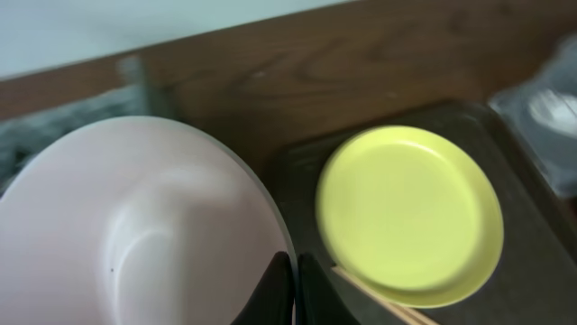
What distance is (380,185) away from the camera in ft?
1.07

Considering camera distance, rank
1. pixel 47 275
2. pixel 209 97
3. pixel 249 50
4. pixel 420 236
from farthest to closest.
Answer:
pixel 249 50
pixel 209 97
pixel 420 236
pixel 47 275

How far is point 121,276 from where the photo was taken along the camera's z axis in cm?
13.7

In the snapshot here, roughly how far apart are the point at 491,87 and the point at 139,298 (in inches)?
17.71

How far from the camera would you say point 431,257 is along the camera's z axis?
0.30m

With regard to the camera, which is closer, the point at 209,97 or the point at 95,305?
the point at 95,305

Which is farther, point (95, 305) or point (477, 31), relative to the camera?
point (477, 31)

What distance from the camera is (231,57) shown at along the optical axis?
0.39 m

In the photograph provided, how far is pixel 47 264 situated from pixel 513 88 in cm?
48.2

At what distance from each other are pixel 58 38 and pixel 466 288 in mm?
534

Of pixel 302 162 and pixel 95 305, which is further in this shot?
pixel 302 162

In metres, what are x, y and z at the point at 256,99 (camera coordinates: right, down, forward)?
(-0.043, -0.080, 0.370)

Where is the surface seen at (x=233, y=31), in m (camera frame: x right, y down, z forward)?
(-0.080, -0.185, 0.410)

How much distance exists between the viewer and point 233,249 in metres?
0.13

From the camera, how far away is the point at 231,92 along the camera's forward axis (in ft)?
1.23

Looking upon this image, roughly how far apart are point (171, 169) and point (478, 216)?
1.037 ft

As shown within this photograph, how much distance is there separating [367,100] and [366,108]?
0.49 inches

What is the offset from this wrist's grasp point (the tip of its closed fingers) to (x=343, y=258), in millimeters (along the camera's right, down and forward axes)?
(53, 61, 196)

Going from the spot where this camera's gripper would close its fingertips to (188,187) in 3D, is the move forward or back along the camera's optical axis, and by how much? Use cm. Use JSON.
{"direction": "forward", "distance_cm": 4.5}

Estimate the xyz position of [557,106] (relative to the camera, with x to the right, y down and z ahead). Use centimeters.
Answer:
(31.1, -6.6, 33.8)

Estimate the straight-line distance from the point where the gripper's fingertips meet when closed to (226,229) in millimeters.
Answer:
50

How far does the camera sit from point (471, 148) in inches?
13.80

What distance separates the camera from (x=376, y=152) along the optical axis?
1.095 ft

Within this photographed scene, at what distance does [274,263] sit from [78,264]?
0.11 meters

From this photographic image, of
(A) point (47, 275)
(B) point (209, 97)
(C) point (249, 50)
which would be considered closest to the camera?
(A) point (47, 275)

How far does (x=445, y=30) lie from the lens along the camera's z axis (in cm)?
42.0

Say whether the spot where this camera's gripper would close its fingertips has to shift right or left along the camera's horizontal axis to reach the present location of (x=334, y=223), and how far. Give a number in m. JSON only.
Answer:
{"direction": "right", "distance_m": 0.047}
